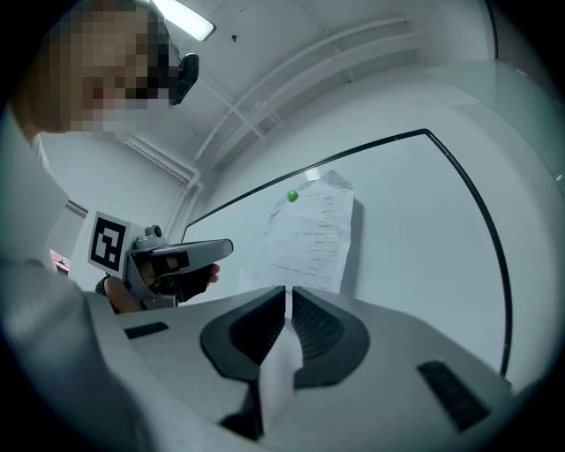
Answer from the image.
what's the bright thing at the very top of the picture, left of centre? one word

light

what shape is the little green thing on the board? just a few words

small and round

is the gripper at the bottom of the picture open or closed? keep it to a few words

closed, or nearly so

What depth would a depth sensor at the camera report for the paper located at 313,237 in cm?

25.3

